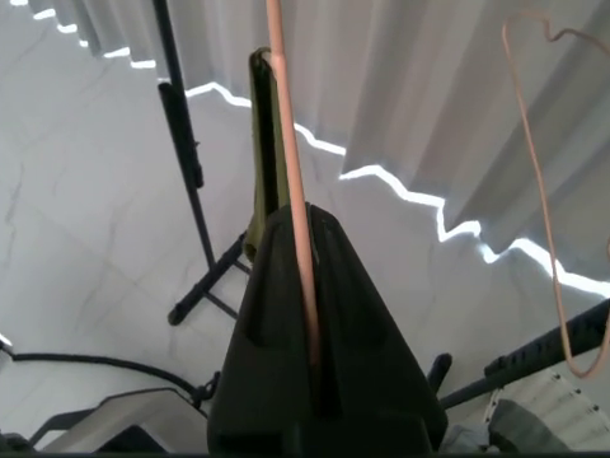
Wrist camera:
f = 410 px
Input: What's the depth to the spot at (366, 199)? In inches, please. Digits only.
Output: 58.9
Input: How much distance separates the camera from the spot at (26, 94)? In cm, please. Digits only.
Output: 163.7
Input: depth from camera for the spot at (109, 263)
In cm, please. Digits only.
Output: 128.3
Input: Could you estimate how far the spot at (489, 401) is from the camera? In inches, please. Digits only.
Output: 30.6
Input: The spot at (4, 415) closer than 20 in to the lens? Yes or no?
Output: no
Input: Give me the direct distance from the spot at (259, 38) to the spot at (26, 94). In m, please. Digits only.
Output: 1.095
